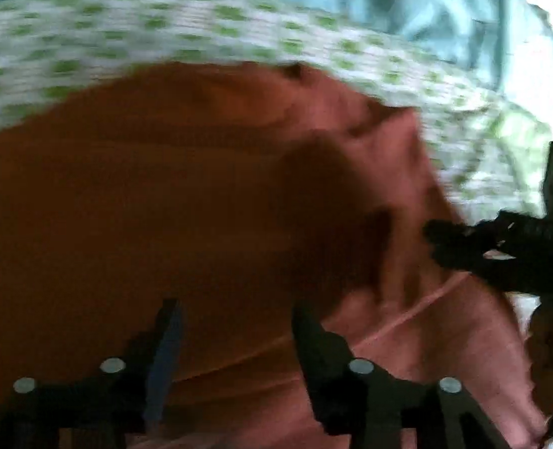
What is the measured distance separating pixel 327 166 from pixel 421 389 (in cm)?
22.8

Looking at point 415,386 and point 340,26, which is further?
point 340,26

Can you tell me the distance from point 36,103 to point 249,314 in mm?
266

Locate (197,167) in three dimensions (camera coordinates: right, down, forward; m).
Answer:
(-0.059, -0.043, 0.225)

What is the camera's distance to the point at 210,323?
180 mm

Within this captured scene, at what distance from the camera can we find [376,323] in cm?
22.5

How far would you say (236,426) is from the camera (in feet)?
0.498

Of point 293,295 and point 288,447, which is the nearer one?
point 288,447

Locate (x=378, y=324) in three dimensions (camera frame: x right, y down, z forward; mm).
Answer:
(82, 77, 225)

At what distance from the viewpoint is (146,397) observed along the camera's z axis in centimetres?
6.7

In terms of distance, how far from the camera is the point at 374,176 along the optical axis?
298mm

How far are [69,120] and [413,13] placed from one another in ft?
1.488

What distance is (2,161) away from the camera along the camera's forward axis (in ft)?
0.516

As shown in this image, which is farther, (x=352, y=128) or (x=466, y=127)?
(x=466, y=127)

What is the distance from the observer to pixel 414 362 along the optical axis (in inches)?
8.64

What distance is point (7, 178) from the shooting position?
15.6cm

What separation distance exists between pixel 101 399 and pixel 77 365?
10.6 cm

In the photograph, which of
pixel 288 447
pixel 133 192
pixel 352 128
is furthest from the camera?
pixel 352 128

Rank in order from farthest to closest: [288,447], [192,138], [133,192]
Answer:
[192,138], [133,192], [288,447]

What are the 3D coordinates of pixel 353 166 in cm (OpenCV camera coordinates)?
(7.6, -5.5, 29.3)

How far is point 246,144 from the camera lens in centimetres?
25.6

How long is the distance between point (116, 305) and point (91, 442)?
12.6 cm

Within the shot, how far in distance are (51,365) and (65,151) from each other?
0.148 m
